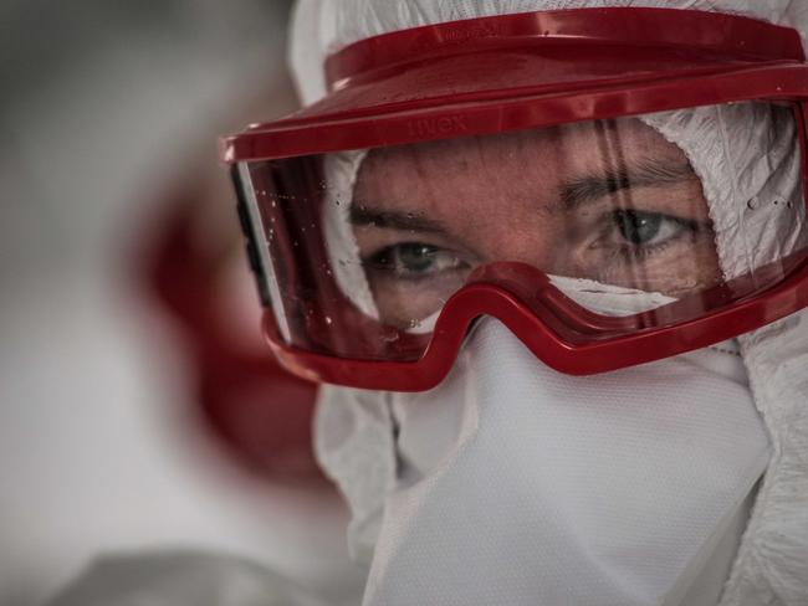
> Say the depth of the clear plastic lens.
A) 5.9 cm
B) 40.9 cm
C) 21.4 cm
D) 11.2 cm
B)
